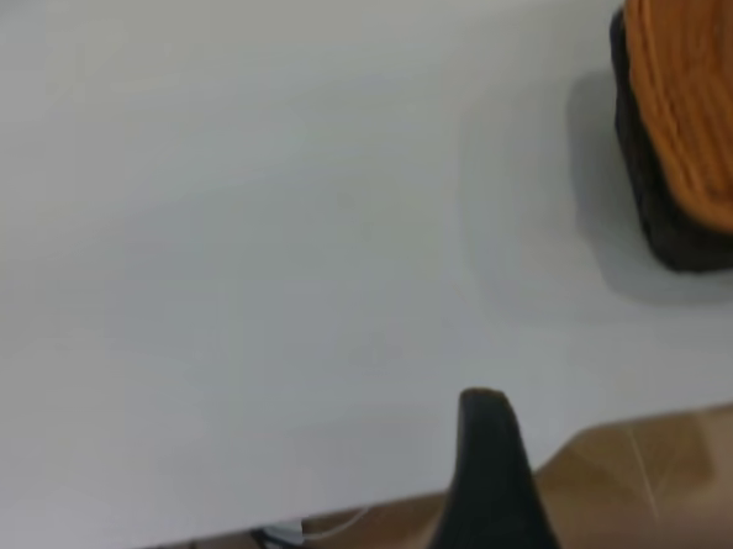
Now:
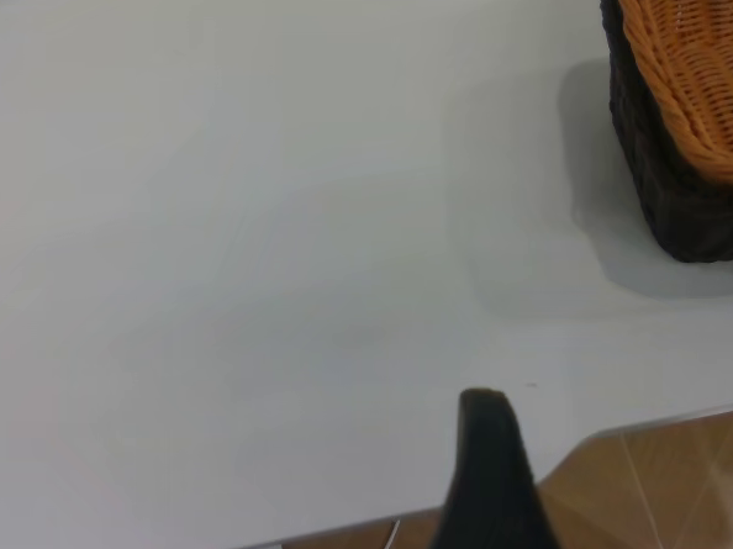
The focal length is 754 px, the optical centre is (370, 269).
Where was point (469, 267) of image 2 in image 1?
[481, 273]
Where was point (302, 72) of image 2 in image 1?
[328, 77]
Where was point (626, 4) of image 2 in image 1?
[632, 52]
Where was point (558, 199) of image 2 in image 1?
[564, 209]
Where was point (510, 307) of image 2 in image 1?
[517, 313]
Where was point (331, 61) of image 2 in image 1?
[355, 66]
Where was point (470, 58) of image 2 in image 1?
[487, 66]
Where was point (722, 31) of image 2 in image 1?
[725, 58]
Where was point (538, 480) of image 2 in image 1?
[536, 469]
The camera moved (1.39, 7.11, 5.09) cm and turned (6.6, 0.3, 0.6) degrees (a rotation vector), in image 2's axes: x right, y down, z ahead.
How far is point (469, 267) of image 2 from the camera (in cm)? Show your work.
Match in image 1: (481, 273)
Lens distortion: small
Without the rotation = (481, 273) rotated by (-6.6, -0.3, -0.6) degrees = (478, 359)
Parallax in y = 359 - 267 = 92 px
Pixels from centre = 359 - 269 = 90 px
Depth = (focal length * move down - pixels from centre * move ahead) / parallax = (754 * 7.11 - 90 * 5.09) / 92 = (5360.94 - 458.1) / 92 = 4902.84 / 92 = 53.3 cm
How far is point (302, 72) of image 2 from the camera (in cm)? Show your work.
Match in image 1: (328, 77)
Lens distortion: small
Without the rotation = (328, 77) rotated by (-6.6, -0.3, -0.6) degrees = (323, 168)
Parallax in y = 168 - 72 = 96 px
Pixels from centre = 168 - 269 = -101 px
Depth = (focal length * move down - pixels from centre * move ahead) / parallax = (754 * 7.11 - (-101) * 5.09) / 96 = (5360.94 - (-514.09)) / 96 = 5875.03 / 96 = 61.2 cm
